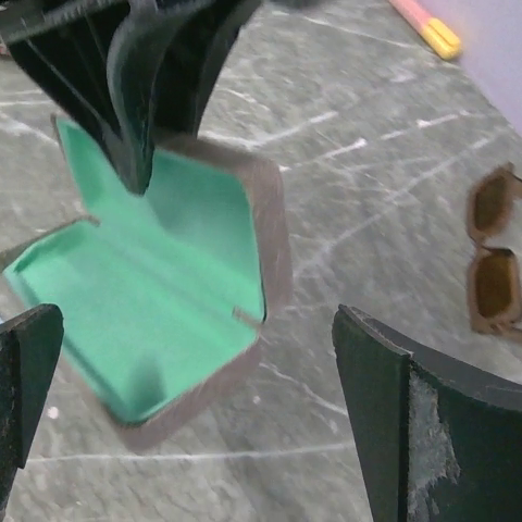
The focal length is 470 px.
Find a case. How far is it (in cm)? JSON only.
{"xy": [163, 272], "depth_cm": 23.7}
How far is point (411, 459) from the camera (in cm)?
9.1
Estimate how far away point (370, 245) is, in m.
0.383
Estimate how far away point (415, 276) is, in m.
0.375
